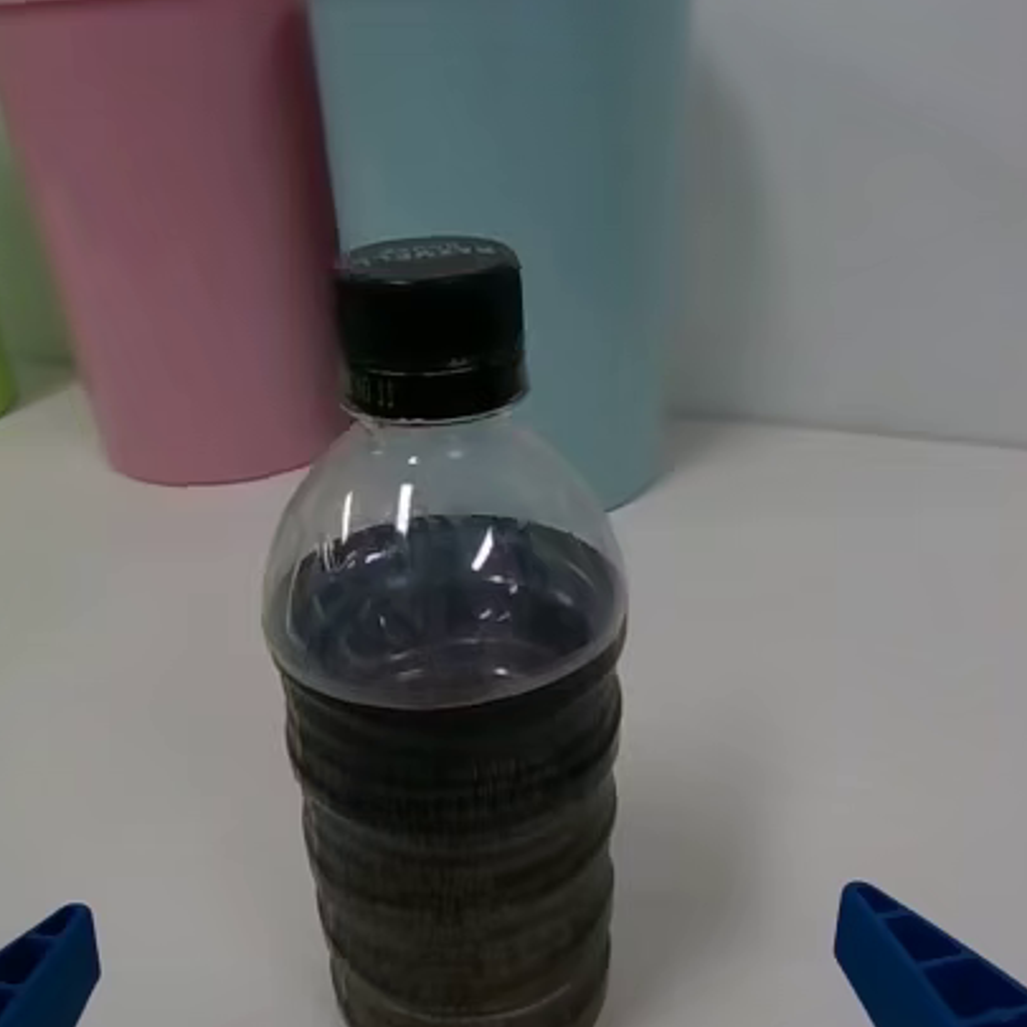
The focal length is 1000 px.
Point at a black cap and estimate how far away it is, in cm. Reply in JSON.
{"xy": [445, 325], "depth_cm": 14.9}
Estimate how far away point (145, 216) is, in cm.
44.1
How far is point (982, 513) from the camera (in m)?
0.450
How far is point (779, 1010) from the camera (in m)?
0.245
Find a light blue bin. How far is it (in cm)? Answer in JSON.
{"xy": [566, 117], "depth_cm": 36.4}
